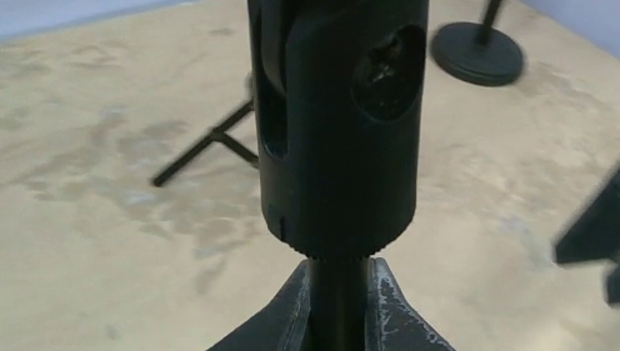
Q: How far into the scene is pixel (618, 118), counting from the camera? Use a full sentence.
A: The depth at pixel (618, 118) is 537 mm.
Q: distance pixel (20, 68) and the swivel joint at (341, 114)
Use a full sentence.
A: The straight-line distance between pixel (20, 68) and the swivel joint at (341, 114) is 506 mm.
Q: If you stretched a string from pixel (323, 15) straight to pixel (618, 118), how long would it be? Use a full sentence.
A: Between pixel (323, 15) and pixel (618, 118), the distance is 578 mm.
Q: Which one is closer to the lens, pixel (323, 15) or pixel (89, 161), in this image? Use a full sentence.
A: Of pixel (323, 15) and pixel (89, 161), the camera is closer to pixel (323, 15).
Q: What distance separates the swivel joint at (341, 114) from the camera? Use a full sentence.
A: The swivel joint at (341, 114) sits 71 mm from the camera.
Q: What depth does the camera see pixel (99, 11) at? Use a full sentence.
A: Pixel (99, 11) lies at roughly 604 mm from the camera.
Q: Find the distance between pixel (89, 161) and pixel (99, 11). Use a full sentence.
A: A straight line from pixel (89, 161) to pixel (99, 11) would be 248 mm long.
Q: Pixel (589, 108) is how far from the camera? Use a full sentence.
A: The distance from the camera to pixel (589, 108) is 545 mm.
